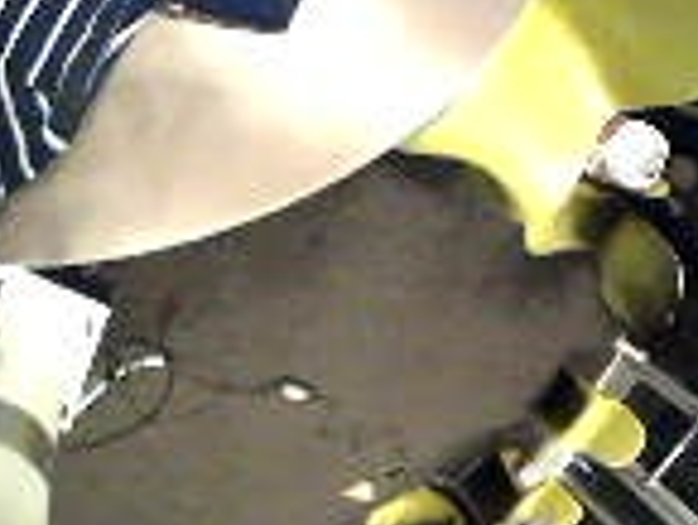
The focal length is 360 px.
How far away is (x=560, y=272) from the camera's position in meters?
1.783

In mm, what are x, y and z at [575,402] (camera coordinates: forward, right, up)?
(2126, 1567, -995)

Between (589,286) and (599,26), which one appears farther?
(589,286)

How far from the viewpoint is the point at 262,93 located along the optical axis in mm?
260

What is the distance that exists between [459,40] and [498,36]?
50mm

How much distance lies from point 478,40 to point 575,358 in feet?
9.007

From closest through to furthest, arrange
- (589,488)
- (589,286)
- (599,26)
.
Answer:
(599,26)
(589,286)
(589,488)

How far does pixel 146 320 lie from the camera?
1082 millimetres

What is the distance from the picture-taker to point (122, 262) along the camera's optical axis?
0.990m

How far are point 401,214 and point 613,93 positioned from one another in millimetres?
778

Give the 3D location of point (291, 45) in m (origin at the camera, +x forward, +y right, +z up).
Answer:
(0.252, -0.048, 0.164)

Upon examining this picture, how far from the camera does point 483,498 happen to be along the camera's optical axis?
249.5cm

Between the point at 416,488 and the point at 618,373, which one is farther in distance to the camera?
the point at 618,373

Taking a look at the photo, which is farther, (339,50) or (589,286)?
(589,286)

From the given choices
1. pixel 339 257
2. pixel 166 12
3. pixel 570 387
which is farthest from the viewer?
pixel 570 387

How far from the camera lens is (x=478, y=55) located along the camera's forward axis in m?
0.308

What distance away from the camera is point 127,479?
4.246 ft

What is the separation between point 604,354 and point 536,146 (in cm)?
273.8

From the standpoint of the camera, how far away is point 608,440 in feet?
6.693

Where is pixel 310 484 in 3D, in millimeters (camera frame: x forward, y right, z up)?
(1733, -233, -1163)

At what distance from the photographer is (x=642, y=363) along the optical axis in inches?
100.52

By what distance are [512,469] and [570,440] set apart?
636 millimetres

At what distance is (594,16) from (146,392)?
1.712 m
